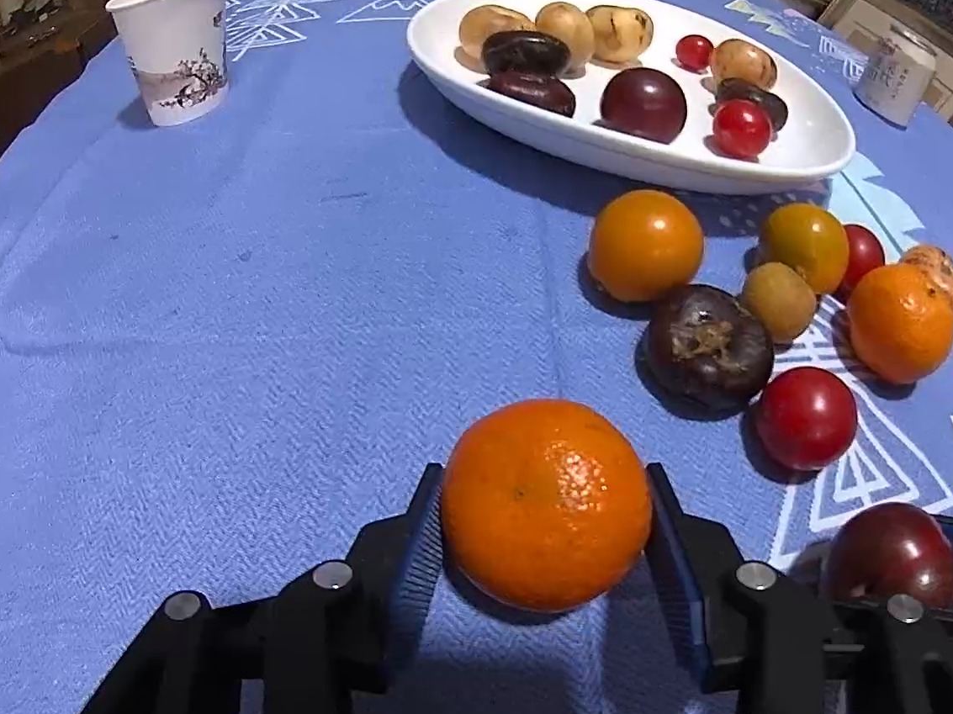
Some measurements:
### If the paper cup at column 169, row 18 and the red cherry tomato at column 743, row 132 exchange spots in this image, where does the paper cup at column 169, row 18 sit relative to the red cherry tomato at column 743, row 132, left or right?
[a] right
[b] left
[a] right

### Which arrow key, right or left, moves a cursor on this image from the red cherry tomato at column 743, row 132 toward the paper cup at column 169, row 18?
[a] left
[b] right
[a] left

### Leaving out the nearer of the small orange fruit at column 547, row 508 and the dark purple fruit at column 641, row 102 to the camera, is the dark purple fruit at column 641, row 102 the one left?
[a] yes
[b] no
[a] yes

### If the gripper traveled in a straight line from the camera to each object, which trip would be shorter, the small orange fruit at column 547, row 508 or the red cherry tomato at column 743, row 132?
[a] the small orange fruit
[b] the red cherry tomato
[a] the small orange fruit

